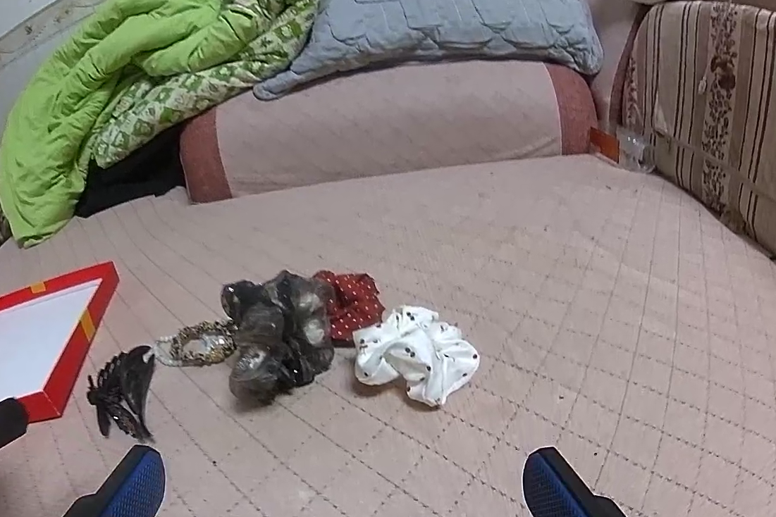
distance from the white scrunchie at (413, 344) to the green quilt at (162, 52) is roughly 79.7 centimetres
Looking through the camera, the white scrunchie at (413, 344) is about 27.6 centimetres away.
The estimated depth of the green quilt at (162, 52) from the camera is 68.1 centimetres.
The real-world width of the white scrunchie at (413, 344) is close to 9.0 centimetres.
